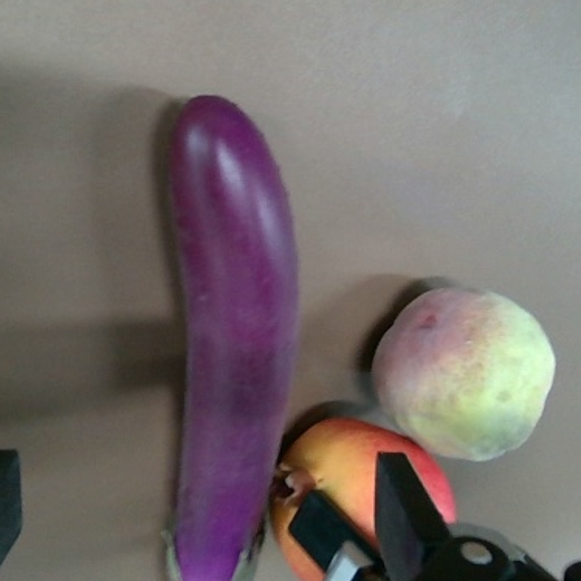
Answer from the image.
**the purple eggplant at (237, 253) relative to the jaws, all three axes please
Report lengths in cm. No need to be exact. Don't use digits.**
right by one centimetre, up by five centimetres, forward by three centimetres

